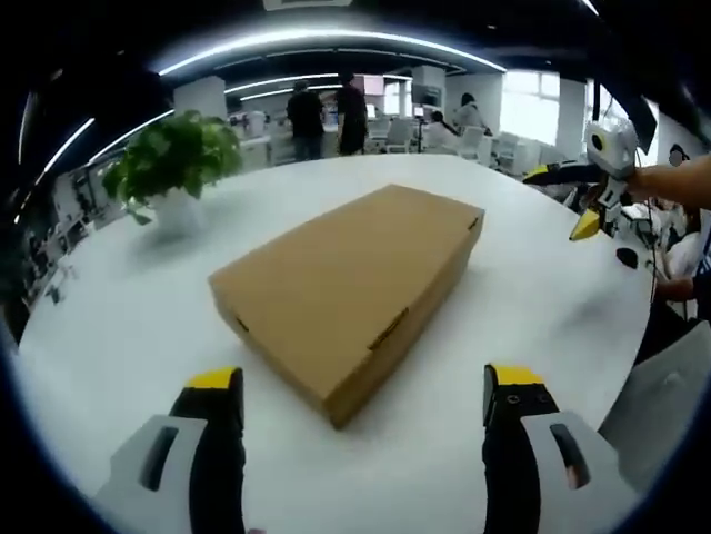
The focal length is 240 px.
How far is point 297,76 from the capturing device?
4.138 metres

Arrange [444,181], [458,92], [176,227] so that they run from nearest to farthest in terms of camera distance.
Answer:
1. [176,227]
2. [444,181]
3. [458,92]

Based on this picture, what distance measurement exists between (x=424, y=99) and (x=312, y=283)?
4.113m

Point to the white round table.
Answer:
(123, 323)

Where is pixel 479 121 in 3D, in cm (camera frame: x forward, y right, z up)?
(277.7, 174.8, 217.8)

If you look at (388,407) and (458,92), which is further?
(458,92)

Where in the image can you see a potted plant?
[169, 167]

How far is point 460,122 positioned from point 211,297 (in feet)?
12.299

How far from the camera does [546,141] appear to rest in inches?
123.18

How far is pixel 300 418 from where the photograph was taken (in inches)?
6.53

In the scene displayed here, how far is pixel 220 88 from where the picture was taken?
11.053ft

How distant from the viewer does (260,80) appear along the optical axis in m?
3.931

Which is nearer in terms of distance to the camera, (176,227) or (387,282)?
(387,282)

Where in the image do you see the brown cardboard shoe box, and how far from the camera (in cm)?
[350, 292], 16.4 cm

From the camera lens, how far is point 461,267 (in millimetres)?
275

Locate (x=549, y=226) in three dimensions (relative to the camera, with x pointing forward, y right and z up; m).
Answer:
(0.454, 0.469, 0.098)

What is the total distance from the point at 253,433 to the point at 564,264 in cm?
53.5

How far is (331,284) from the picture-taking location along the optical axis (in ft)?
0.558

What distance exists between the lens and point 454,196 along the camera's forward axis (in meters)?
0.578

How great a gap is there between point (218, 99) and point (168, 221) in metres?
5.478
